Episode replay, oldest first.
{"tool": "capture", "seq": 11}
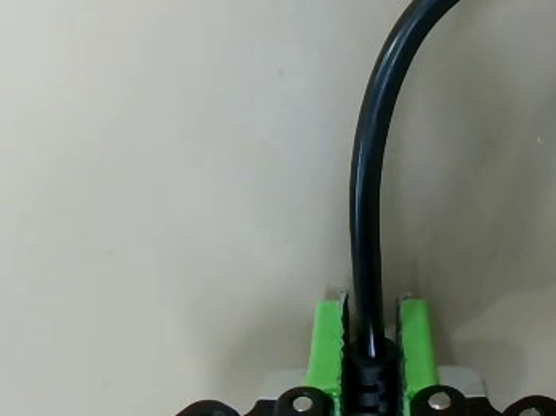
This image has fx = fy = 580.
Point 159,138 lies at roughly 0.166 m from the camera.
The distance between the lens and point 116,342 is 0.188 m.
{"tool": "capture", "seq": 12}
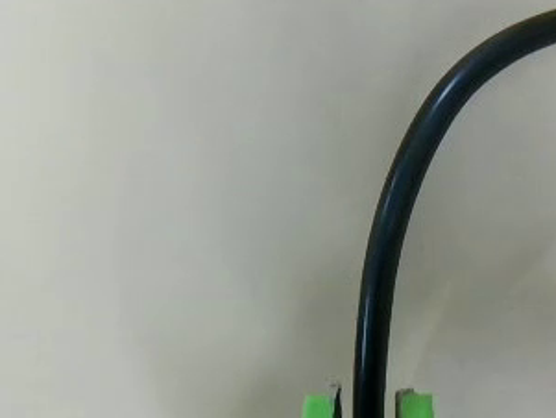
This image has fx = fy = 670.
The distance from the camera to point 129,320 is 0.205 m.
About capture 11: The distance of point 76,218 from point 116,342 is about 0.043 m.
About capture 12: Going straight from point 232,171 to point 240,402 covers 0.072 m.
